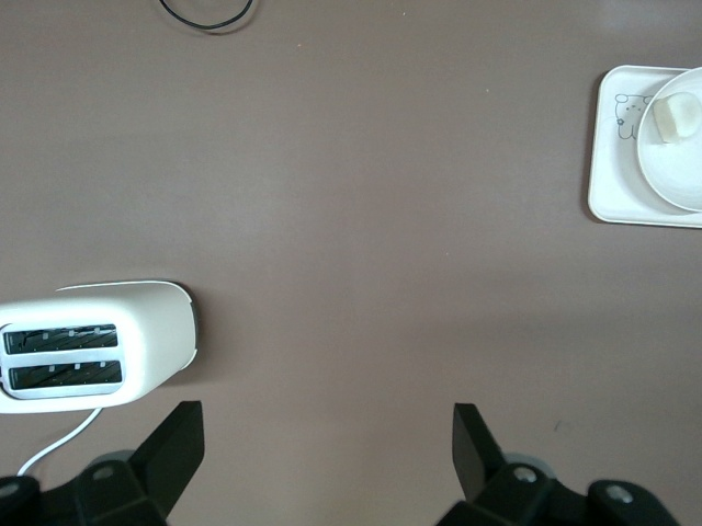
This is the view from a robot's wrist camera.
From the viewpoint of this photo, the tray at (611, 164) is 612 mm away.
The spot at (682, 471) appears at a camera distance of 651 mm.
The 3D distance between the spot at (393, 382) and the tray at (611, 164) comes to 451 mm.
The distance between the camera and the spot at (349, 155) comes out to 610 mm.
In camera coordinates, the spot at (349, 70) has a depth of 601 mm.
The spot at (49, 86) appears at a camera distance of 598 mm.
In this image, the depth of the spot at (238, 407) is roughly 638 mm.
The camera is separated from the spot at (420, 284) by 626 mm.
